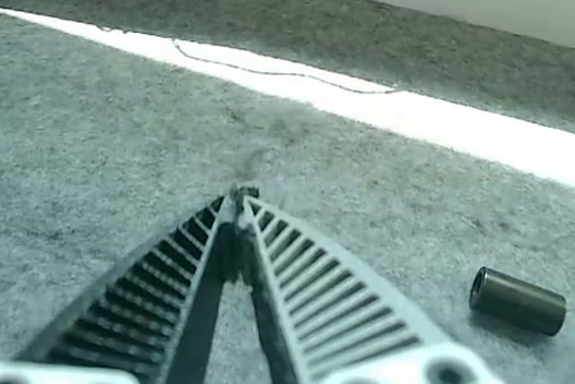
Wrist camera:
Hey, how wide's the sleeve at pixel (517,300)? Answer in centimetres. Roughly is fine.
That'd be about 2 cm.
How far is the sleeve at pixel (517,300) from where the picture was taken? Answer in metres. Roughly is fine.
Roughly 0.24 m from the viewpoint.
